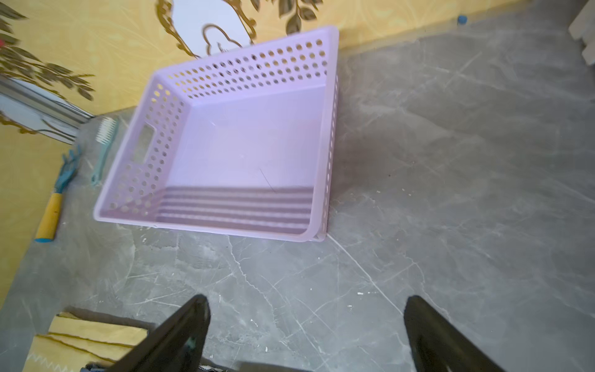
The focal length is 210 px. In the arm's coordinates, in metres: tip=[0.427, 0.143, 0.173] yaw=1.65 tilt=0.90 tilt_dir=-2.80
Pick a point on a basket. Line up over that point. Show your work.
Basket: at (224, 160)
Spot straight below the gripper: (349, 291)
Error right in the picture ≈ -0.199 m
Error up in the picture ≈ 0.189 m
Picture right, in the arm's axes = (cos(yaw), sin(yaw)) = (cos(1.65), sin(1.65)) = (-0.079, 0.997)
Picture up, in the arm's axes = (-sin(yaw), cos(yaw)) = (-0.997, -0.079)
Move = error right * picture right + error up * picture up = -0.199 * (-0.079, 0.997) + 0.189 * (-0.997, -0.079) = (-0.173, -0.213) m
Target = tip + move = (0.427, 0.143) + (-0.173, -0.213) = (0.254, -0.070) m
Distance to move = sqrt((-0.173)^2 + (-0.213)^2) = 0.274 m
Already lined up (within 0.02 m)? 0.274 >= 0.02, so no
